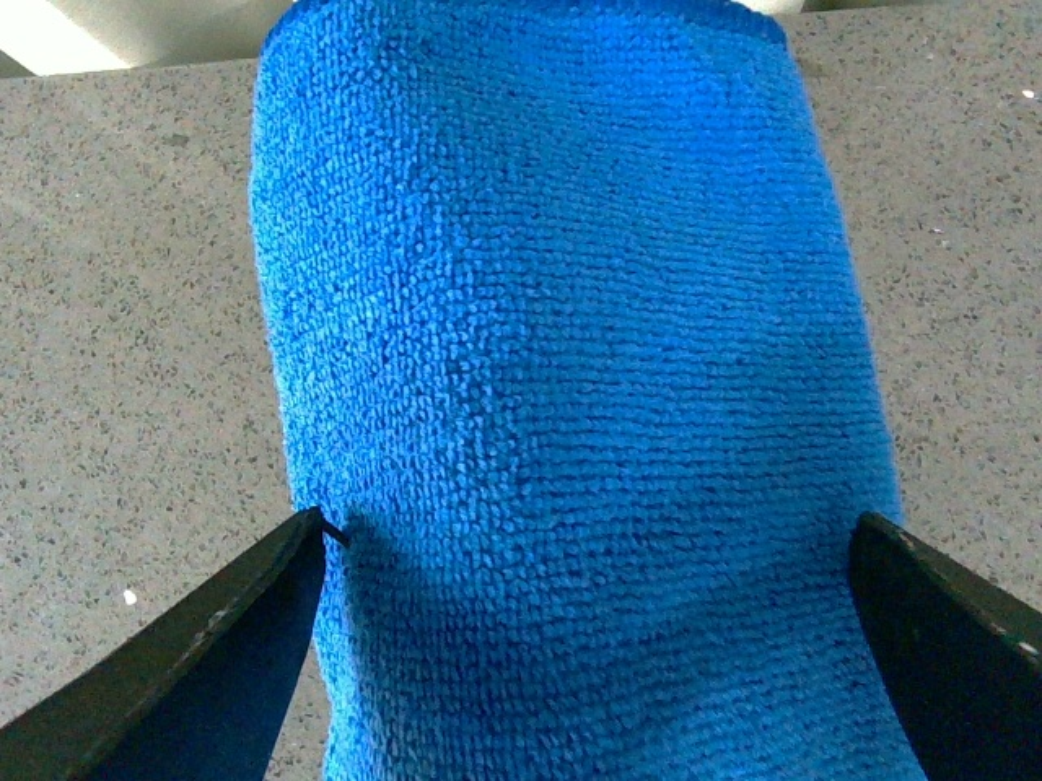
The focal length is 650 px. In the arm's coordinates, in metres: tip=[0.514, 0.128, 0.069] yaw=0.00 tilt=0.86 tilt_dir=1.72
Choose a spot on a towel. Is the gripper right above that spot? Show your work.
Towel: pixel (570, 407)
Where the gripper would land: (576, 537)
Error right in the image ≈ 0.001 m
Error up in the image ≈ 0.016 m
Image right, in the arm's axes = (cos(yaw), sin(yaw)) = (cos(0.00), sin(0.00)) = (1.000, 0.000)
Image up, in the arm's axes = (-sin(yaw), cos(yaw)) = (0.000, 1.000)
Move = error right × image right + error up × image up = 0.001 × (1.000, 0.000) + 0.016 × (0.000, 1.000) = (0.001, 0.016) m
Target = tip + move = (0.514, 0.128) + (0.001, 0.016) = (0.515, 0.144) m
Distance to move = √(0.001² + 0.016²) = 0.016 m
Lined up (within 0.02 m)? 0.016 < 0.02, so yes
